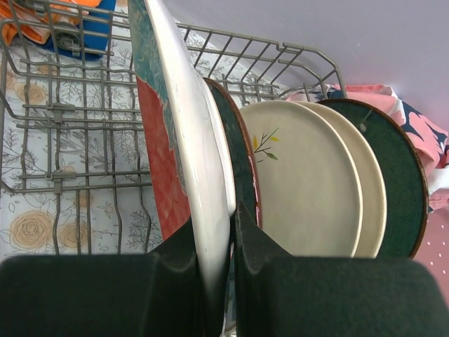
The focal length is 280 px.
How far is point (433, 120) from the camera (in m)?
0.452
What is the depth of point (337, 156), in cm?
22.4
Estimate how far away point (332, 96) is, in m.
0.439
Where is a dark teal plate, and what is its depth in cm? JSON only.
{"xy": [400, 163], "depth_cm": 24.0}
